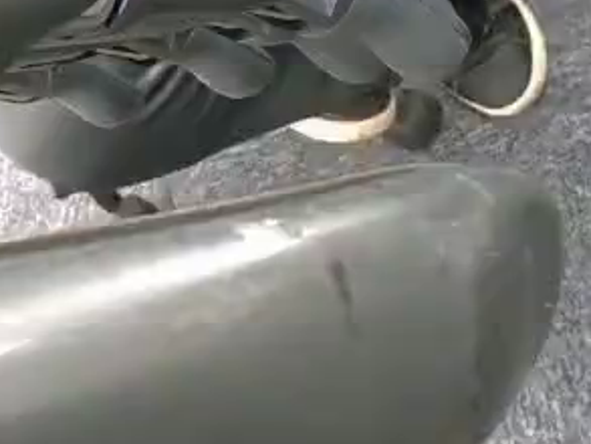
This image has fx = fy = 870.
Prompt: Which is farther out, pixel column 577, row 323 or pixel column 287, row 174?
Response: pixel column 287, row 174

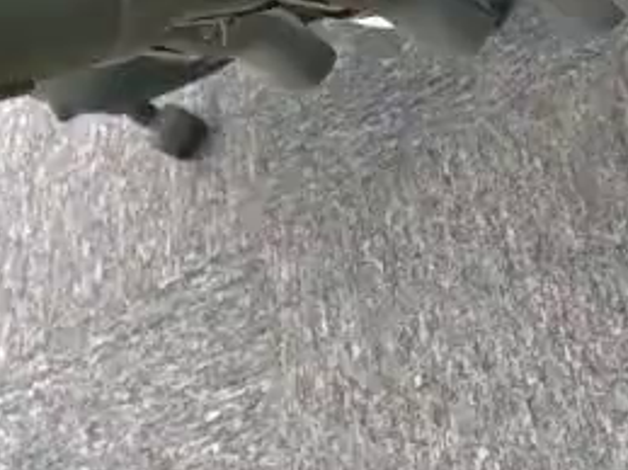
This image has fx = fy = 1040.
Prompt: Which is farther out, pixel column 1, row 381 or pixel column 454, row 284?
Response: pixel column 1, row 381

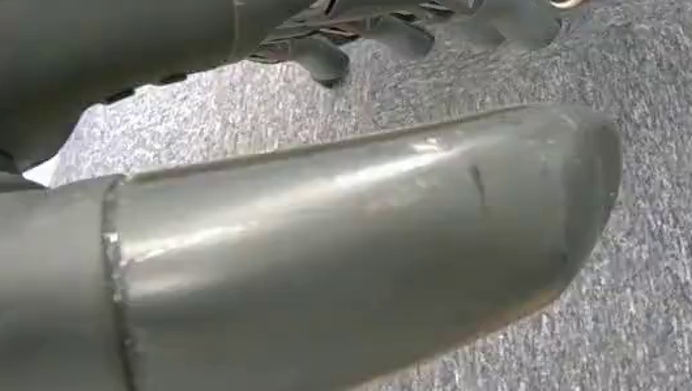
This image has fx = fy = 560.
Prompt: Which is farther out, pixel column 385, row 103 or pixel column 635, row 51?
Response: pixel column 385, row 103

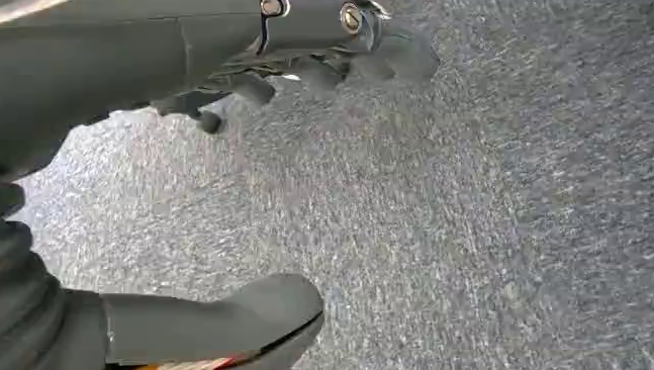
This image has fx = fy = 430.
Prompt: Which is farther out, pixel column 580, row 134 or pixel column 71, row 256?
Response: pixel column 71, row 256

